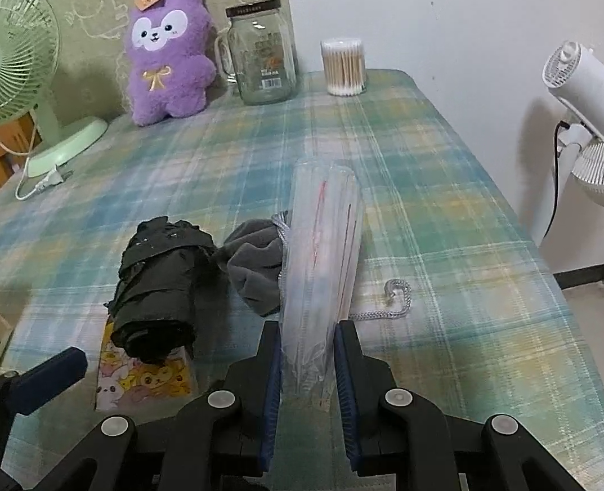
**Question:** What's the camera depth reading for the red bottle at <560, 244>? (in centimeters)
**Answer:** The camera can't see the red bottle from here.

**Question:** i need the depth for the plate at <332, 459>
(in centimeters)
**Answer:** I can't find the plate in this picture.

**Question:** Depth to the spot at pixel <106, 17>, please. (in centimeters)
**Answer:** 42.3 centimetres

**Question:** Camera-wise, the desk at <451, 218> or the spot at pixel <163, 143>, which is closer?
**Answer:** the desk at <451, 218>

